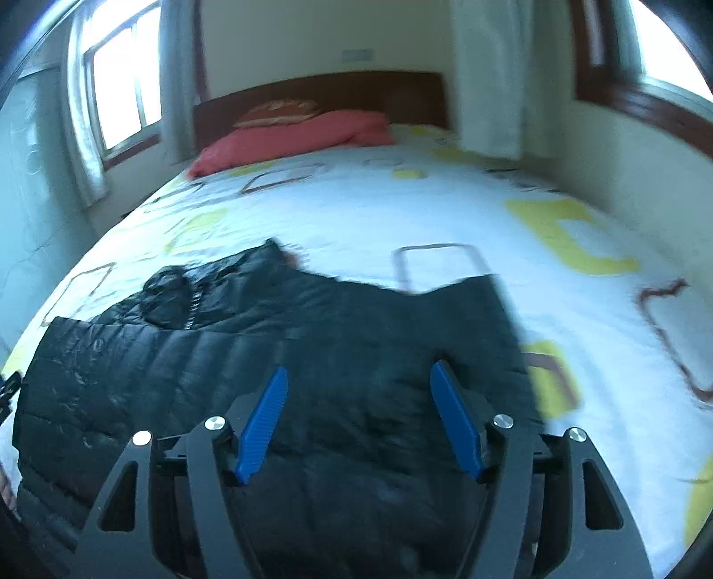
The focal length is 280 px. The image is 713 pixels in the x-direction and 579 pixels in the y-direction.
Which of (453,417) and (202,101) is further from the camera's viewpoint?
(202,101)

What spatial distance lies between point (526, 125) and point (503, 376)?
2.074 ft

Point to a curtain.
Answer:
[490,76]

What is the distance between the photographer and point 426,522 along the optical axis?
10.0 cm

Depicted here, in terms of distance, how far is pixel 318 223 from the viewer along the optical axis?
0.422 metres

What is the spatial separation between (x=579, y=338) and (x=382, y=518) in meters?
0.244

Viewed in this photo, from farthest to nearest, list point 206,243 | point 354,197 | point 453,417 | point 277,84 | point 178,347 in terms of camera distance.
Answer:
1. point 277,84
2. point 354,197
3. point 206,243
4. point 178,347
5. point 453,417

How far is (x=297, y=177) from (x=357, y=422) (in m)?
0.663

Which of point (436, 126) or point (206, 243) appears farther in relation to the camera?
point (436, 126)

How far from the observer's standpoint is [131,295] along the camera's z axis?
276 mm

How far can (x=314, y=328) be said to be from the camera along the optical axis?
0.216 meters

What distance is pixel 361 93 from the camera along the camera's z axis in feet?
3.778

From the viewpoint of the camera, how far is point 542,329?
0.226 metres

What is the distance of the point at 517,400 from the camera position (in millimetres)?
135

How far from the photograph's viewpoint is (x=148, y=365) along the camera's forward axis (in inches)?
6.83

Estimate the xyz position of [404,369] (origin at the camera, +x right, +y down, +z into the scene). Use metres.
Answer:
(0.028, 0.045, 0.172)

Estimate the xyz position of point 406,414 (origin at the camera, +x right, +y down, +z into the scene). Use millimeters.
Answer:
(27, 67, 148)

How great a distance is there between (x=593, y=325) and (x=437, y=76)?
60.86 inches
